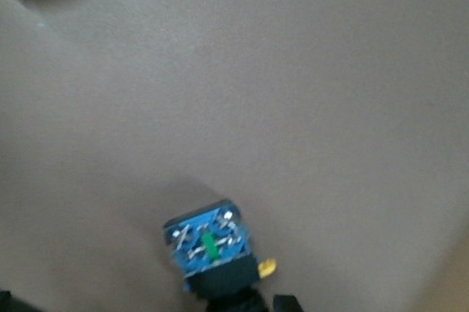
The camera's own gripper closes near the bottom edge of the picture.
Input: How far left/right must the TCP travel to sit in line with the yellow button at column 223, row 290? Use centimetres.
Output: 3.2 centimetres to the right
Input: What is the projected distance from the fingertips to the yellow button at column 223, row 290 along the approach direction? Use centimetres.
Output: Around 2.9 centimetres
